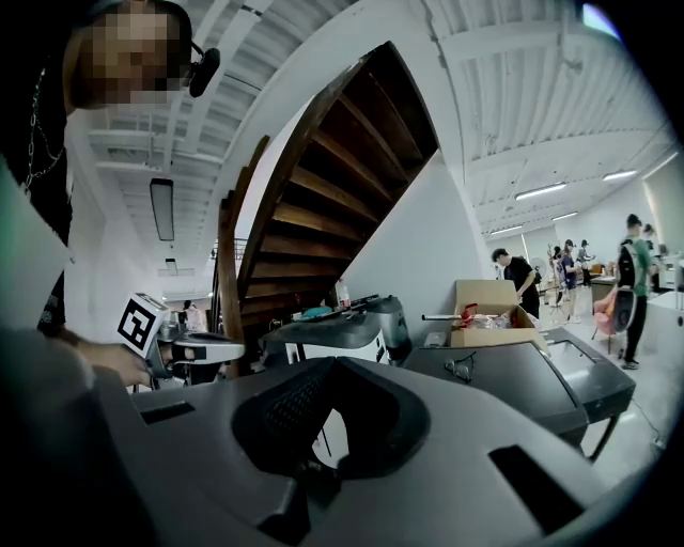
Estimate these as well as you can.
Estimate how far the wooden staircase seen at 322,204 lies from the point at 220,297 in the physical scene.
48.3 in
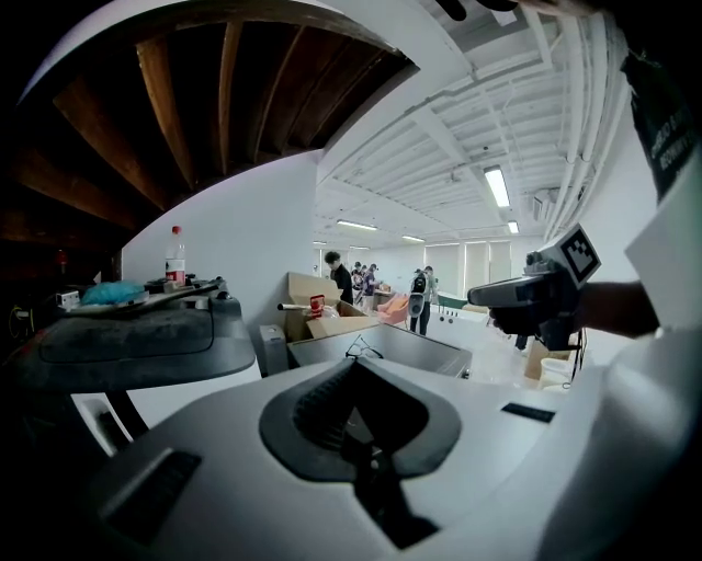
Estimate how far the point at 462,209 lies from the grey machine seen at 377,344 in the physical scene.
156.0 in
